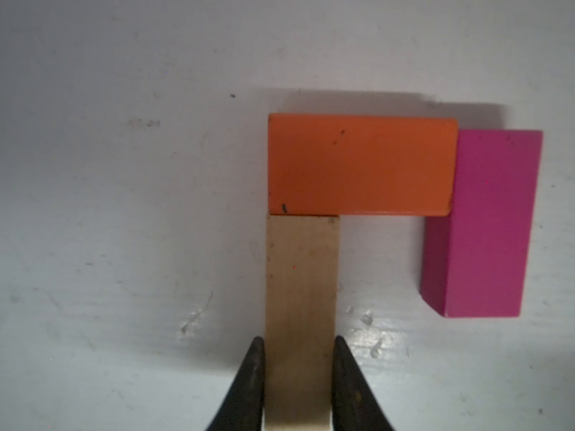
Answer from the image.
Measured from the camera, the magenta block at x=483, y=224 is 8cm away.
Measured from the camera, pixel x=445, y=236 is 8cm away.
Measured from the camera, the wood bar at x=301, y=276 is 8cm away.
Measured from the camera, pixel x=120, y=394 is 10cm away.
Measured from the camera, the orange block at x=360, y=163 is 8cm away.
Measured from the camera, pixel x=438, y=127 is 7cm away.
